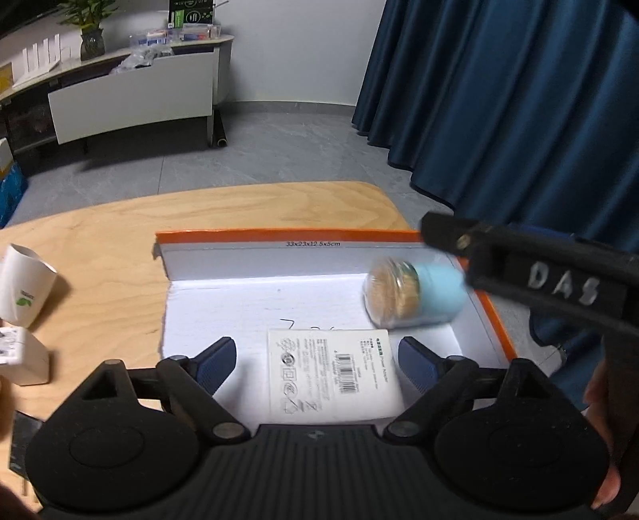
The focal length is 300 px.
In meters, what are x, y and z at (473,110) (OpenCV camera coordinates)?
(0.493, -0.521, 0.749)

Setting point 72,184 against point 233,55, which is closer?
point 72,184

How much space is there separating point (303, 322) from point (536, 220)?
0.736 meters

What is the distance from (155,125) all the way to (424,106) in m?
1.129

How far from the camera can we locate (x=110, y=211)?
240mm

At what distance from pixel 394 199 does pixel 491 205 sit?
338 mm

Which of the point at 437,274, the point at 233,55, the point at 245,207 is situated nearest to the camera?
the point at 437,274

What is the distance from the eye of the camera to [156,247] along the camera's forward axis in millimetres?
175

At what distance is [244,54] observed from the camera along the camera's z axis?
102.6 centimetres

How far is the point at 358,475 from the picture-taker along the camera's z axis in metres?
0.044

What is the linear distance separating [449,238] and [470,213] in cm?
87.8

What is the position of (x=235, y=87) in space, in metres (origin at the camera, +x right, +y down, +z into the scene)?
(-0.382, -0.870, 1.149)

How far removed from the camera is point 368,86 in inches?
44.84

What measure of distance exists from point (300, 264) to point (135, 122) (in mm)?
912

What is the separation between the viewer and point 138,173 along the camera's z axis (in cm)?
85.4

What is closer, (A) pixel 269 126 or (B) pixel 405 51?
(B) pixel 405 51

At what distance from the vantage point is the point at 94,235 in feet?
0.716

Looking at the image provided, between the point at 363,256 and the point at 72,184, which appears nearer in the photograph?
the point at 363,256

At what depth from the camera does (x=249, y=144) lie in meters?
1.069

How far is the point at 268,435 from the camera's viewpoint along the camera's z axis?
56 mm

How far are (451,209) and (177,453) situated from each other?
1.151m

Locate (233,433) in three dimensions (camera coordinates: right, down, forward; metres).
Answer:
(-0.018, 0.034, 0.056)

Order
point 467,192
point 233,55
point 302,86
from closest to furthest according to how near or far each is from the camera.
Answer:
point 467,192, point 233,55, point 302,86
